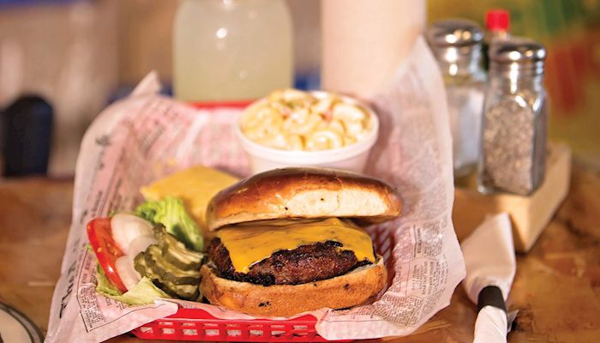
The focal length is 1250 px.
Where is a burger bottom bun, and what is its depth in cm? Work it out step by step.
Location: (294, 294)
Endpoints: (205, 296), (383, 285)
Apparent size = √((383 - 205)² + (296 - 285)²) = 178 px
Physical size ≈ 10.3 cm
Distance from the camera = focal length × physical size / apparent size = 1250 × 10.3 / 178 = 72.3 cm
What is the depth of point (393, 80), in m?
0.926
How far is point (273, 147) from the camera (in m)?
0.844
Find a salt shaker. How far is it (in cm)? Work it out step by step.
Location: (461, 86)
Endpoints: (454, 19), (468, 173)
Apparent size = √((468 - 454)² + (173 - 19)²) = 155 px
Physical size ≈ 11.2 cm
Distance from the camera = focal length × physical size / apparent size = 1250 × 11.2 / 155 = 90.3 cm
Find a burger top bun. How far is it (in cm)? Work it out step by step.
Location: (304, 198)
Endpoints: (208, 203), (399, 195)
Apparent size = √((399 - 208)² + (203 - 195)²) = 191 px
Physical size ≈ 11.5 cm
Distance from the camera = focal length × physical size / apparent size = 1250 × 11.5 / 191 = 75.3 cm
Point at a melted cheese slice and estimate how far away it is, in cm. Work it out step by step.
Location: (291, 238)
Endpoints: (222, 242), (368, 235)
Apparent size = √((368 - 222)² + (242 - 235)²) = 146 px
Physical size ≈ 8.6 cm
Distance from the camera = focal length × physical size / apparent size = 1250 × 8.6 / 146 = 73.6 cm
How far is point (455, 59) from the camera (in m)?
0.896
